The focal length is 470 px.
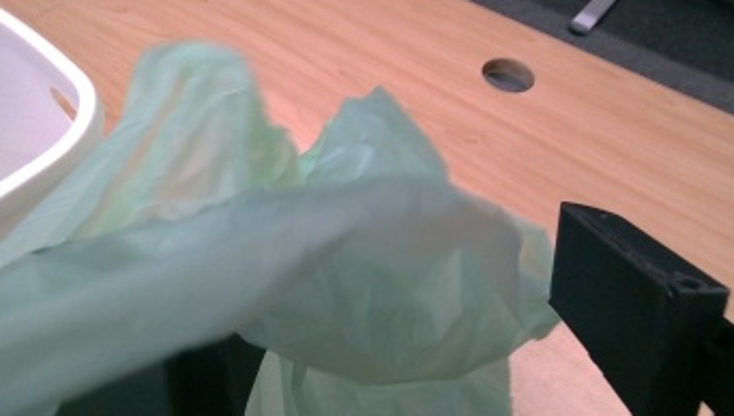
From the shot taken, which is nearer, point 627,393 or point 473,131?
point 627,393

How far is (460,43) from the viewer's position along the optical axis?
459 mm

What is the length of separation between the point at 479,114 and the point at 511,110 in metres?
0.03

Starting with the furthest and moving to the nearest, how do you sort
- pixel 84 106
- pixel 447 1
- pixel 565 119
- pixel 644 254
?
1. pixel 447 1
2. pixel 565 119
3. pixel 84 106
4. pixel 644 254

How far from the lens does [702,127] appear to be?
0.41 m

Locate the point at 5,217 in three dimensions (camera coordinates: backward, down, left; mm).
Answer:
(-154, 3, 119)

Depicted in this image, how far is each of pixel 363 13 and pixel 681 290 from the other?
469mm

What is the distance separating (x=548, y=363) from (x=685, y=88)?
1539 mm

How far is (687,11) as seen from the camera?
5.523 feet

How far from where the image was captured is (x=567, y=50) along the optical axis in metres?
0.46

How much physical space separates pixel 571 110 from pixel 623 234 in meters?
0.37

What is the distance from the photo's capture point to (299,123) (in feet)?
1.26

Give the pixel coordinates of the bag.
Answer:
(275, 264)

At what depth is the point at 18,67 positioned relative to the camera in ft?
0.66

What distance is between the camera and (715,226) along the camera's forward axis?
345 mm

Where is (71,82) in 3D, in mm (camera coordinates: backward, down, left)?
(-173, -47, 110)

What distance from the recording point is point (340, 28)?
46.2 centimetres

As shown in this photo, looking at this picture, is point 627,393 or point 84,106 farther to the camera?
point 84,106
